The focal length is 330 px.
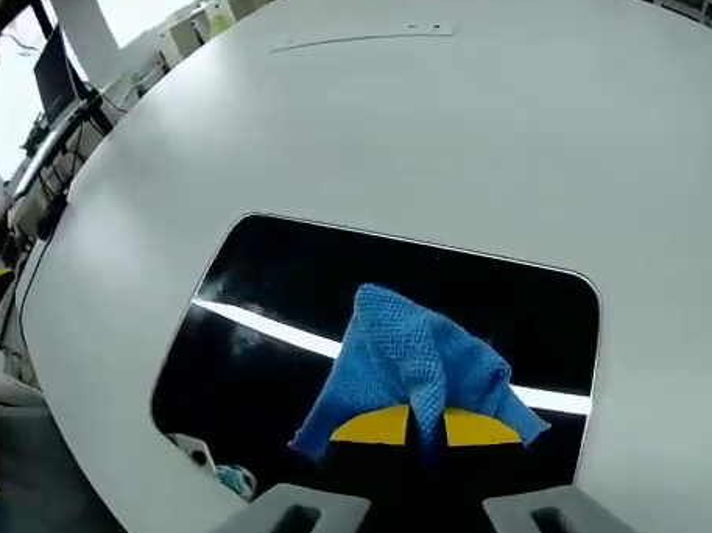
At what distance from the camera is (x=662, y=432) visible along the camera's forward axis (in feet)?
0.283

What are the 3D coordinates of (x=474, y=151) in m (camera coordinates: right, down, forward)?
(0.079, -0.079, 0.204)

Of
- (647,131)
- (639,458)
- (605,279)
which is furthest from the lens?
(647,131)

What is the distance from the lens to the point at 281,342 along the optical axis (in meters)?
0.165

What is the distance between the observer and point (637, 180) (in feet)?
0.511

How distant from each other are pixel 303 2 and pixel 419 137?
0.833 m

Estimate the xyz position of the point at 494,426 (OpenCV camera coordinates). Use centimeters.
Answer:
(4.2, 5.1, 8.8)

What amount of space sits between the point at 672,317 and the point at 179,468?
0.290m

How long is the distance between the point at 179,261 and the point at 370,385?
18.8 cm

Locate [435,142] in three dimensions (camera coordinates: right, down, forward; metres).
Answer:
(0.055, -0.089, 0.218)

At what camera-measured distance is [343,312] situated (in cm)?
16.3

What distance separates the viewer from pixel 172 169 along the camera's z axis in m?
0.318

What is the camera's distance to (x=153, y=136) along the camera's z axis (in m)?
0.409

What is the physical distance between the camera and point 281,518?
51 millimetres

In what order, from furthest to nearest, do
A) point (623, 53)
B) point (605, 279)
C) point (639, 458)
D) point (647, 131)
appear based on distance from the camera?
point (623, 53) → point (647, 131) → point (605, 279) → point (639, 458)

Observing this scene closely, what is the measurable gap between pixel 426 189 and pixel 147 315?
223mm

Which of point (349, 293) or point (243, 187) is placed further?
point (243, 187)

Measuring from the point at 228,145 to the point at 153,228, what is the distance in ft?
0.360

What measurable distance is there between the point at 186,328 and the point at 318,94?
0.830ft

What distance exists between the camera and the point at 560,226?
15.7cm

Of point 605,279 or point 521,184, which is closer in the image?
point 605,279

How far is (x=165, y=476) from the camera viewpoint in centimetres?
14.6

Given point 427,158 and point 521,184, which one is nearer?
point 521,184
